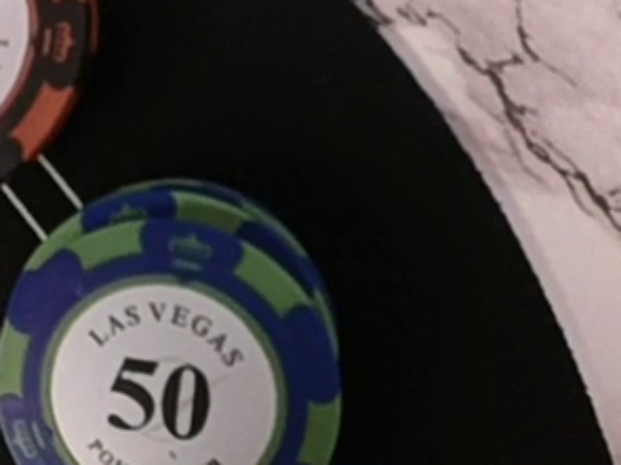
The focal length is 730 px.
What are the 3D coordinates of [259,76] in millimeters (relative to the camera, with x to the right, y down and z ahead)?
(-7, -20, 94)

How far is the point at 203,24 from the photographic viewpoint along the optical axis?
0.093 metres

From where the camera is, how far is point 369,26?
0.310 ft

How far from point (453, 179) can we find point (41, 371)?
5.7 centimetres

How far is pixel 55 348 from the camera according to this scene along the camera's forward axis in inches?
3.05

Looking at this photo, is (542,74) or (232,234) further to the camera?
(542,74)

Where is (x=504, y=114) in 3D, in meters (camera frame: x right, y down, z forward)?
(0.027, -0.016, 0.098)

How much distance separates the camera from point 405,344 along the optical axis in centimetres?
9.5

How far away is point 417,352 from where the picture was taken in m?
0.095

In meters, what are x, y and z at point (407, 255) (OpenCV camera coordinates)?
(0.013, 0.003, 0.095)

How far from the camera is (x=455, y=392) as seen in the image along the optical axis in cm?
9.6

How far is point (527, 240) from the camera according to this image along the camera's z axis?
99 millimetres

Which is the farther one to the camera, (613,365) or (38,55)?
(613,365)

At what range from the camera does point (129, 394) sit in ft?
0.255

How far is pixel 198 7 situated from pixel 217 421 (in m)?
0.053

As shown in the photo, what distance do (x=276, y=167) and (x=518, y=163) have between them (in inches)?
1.33

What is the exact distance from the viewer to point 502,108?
98 millimetres

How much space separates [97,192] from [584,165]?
0.222ft

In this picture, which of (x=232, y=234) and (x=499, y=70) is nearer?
(x=232, y=234)

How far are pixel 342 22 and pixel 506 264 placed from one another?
0.129ft

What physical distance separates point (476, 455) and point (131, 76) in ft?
0.229
